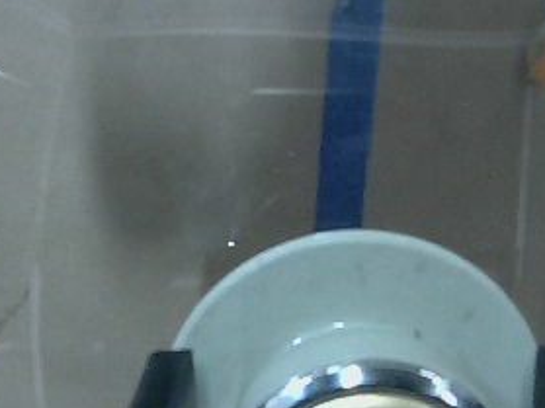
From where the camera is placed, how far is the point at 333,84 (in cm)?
18.4

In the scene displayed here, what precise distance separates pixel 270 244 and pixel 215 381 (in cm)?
4.9

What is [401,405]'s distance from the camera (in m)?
0.129

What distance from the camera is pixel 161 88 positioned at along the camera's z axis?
0.603ft

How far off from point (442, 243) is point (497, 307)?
0.044 m

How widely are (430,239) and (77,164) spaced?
0.075 metres

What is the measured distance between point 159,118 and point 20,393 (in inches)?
2.70

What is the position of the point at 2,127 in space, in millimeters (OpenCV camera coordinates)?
(-54, -15, 186)

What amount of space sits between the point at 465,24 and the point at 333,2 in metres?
0.027

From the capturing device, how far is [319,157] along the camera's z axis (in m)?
0.188

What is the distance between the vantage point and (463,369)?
0.142 metres

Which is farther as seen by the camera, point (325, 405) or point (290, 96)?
point (290, 96)

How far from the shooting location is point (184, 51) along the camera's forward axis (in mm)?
182

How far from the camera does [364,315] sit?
14.6 cm

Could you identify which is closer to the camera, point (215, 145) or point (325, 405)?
point (325, 405)

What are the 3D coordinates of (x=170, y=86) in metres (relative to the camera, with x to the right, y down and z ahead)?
(-0.020, -0.024, 0.184)

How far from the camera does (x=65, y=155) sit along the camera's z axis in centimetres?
18.7

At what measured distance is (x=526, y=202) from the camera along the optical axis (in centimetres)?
19.2

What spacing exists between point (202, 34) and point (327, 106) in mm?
29

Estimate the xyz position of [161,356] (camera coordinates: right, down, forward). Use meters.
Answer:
(-0.018, 0.025, 0.150)
